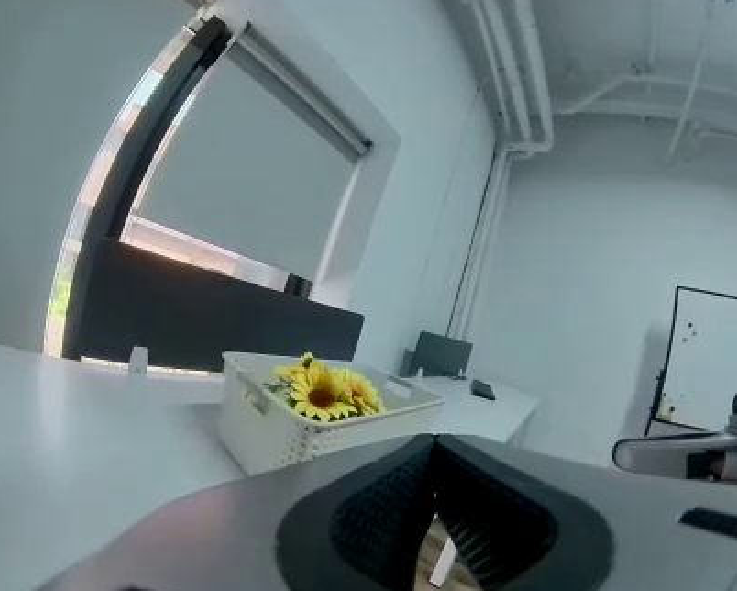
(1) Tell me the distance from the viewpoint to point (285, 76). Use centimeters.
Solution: About 85.8 cm.
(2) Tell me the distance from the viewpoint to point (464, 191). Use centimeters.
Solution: About 172.4 cm.
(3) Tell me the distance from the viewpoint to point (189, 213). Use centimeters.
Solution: About 78.3 cm.
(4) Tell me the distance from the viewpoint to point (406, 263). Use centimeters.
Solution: About 133.5 cm.
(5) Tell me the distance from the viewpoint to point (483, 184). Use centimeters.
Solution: About 194.8 cm.
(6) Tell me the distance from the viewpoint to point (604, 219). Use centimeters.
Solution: About 168.5 cm.
